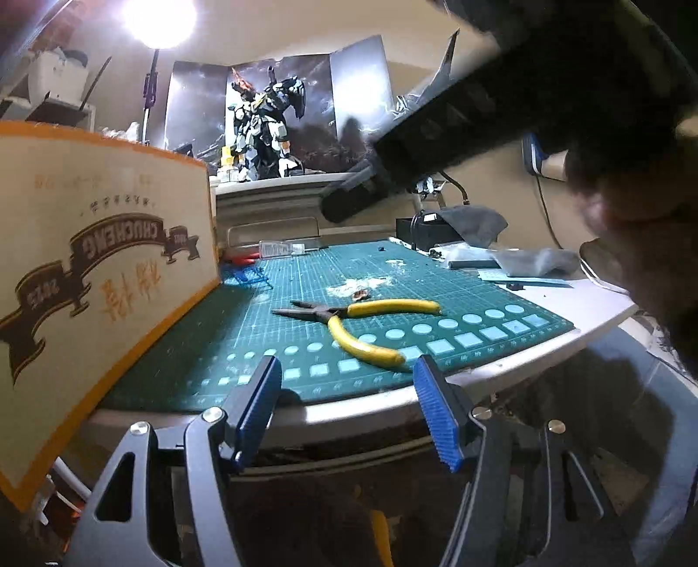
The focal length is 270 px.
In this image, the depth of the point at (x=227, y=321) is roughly two hundred two millimetres.
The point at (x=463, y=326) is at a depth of one hundred sixty-nine millimetres.
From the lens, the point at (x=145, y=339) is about one hundred fifty-two millimetres away.
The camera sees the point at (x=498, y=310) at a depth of one hundred eighty-seven millimetres.
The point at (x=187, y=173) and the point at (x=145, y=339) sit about one hundred seventy-one millimetres from each other.
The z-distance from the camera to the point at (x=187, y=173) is two hundred twenty-one millimetres.
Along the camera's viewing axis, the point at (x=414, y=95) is four hundred thirty-one millimetres out.
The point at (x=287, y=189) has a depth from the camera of four hundred ninety-one millimetres.
